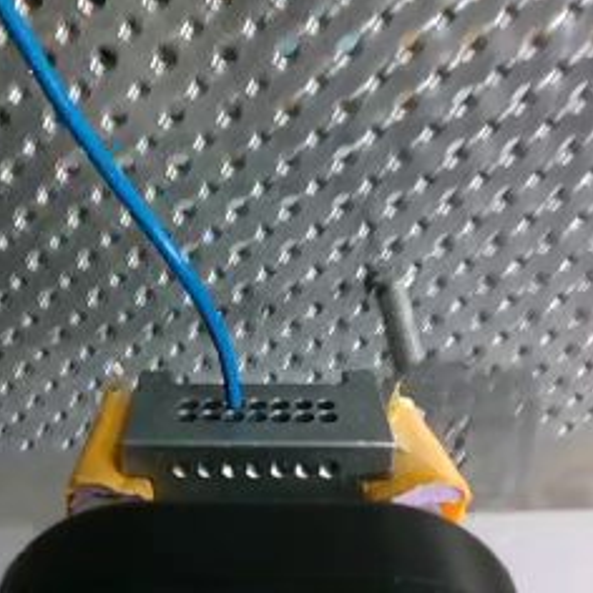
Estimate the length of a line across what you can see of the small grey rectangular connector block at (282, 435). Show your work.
Physical span ≈ 4.1 cm
Edges: (124, 435), (390, 435)
Span in the image = 390 - 124 = 266 px
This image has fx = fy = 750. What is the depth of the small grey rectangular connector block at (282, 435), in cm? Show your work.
Distance = focal length × physical span / span in the image = 750 × 4.1 / 266 = 11.6 cm
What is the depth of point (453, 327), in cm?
32.5
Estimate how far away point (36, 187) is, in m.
0.280
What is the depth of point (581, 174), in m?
0.278
